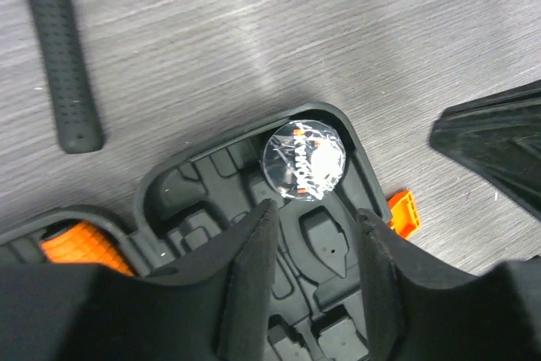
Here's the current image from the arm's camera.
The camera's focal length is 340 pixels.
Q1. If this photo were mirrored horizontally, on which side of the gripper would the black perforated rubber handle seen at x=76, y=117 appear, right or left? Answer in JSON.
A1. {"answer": "right"}

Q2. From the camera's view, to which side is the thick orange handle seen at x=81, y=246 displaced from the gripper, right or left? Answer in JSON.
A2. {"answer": "left"}

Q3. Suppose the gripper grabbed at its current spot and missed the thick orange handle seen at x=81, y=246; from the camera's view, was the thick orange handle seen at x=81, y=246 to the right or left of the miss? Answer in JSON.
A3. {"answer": "left"}

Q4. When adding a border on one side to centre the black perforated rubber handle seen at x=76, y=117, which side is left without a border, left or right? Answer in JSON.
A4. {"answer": "right"}

